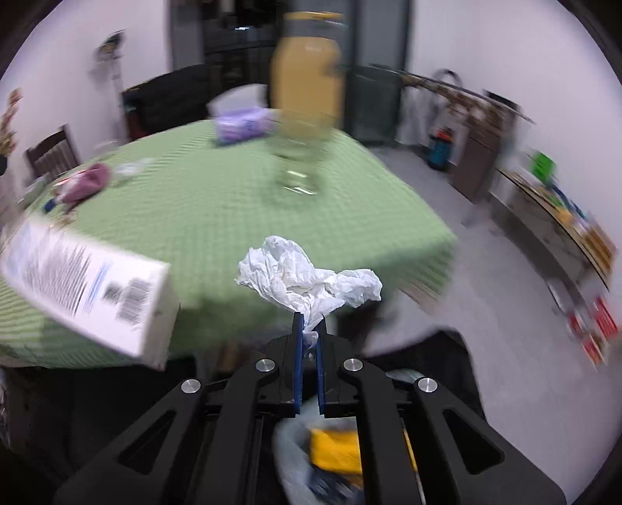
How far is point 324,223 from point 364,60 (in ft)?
7.877

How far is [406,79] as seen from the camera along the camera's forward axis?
5.180 feet

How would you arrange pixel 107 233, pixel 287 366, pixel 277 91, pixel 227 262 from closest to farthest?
pixel 287 366, pixel 227 262, pixel 107 233, pixel 277 91

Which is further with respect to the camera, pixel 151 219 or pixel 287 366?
pixel 151 219

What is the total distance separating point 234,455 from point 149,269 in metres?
0.144

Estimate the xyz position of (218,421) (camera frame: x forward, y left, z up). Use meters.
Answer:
(0.048, 0.024, -0.043)

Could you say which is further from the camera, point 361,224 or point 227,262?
point 361,224

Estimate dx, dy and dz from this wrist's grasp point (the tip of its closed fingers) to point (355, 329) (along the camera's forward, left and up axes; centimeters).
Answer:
(33.7, -9.3, -11.1)

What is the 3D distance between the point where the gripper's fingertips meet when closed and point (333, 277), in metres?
0.030

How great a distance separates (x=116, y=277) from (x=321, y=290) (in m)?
0.143

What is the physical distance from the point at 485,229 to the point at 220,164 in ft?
6.045

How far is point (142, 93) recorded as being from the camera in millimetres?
792

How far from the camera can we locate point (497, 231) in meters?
1.451

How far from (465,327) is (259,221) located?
3.641 feet

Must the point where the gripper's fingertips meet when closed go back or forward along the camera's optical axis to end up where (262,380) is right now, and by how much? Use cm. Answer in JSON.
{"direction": "back", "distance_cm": 6.0}

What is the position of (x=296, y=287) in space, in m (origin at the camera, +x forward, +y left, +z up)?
(0.134, 0.007, -0.017)

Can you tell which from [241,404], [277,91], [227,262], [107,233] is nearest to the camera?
[241,404]

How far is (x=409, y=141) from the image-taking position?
2424 millimetres

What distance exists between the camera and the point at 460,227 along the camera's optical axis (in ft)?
4.808

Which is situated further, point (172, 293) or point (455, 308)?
point (455, 308)

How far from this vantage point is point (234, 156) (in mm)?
431

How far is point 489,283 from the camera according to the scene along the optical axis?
111.1cm

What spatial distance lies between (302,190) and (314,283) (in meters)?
0.224

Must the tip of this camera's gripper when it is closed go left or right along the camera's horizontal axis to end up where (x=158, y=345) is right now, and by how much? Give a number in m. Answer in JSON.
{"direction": "left", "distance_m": 0.109}

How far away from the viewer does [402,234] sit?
0.270 metres

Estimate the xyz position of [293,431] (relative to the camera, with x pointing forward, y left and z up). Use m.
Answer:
(0.265, 0.022, -0.238)

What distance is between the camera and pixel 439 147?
2000mm
